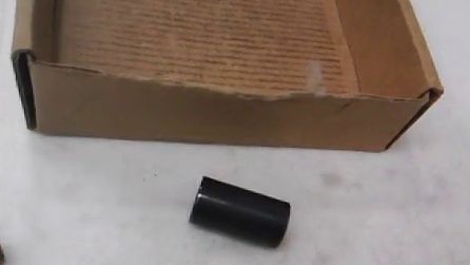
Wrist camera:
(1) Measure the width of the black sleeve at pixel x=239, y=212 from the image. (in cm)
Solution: 1.7 centimetres
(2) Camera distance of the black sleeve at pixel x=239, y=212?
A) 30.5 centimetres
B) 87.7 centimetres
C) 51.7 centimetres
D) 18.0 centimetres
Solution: D)
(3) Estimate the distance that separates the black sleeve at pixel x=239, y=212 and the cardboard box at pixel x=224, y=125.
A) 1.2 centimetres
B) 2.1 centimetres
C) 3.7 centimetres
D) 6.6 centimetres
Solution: C)
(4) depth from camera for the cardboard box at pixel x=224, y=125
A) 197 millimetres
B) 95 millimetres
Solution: A)
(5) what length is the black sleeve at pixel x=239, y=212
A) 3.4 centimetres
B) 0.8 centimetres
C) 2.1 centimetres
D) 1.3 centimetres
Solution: A)
